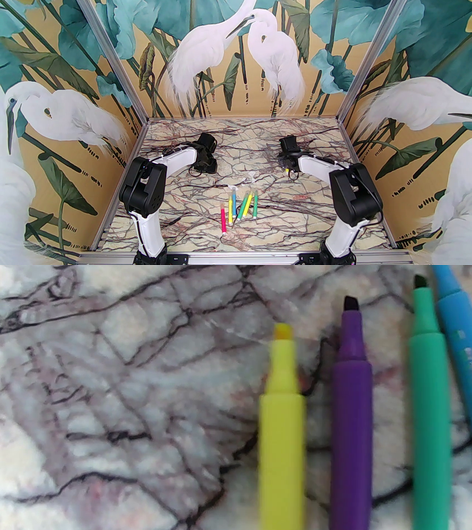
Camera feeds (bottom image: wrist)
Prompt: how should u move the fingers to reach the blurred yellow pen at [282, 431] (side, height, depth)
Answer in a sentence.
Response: For the tool tip to get to the blurred yellow pen at [282, 431], move it 0.001 m right, 0.002 m up and 0.038 m forward.

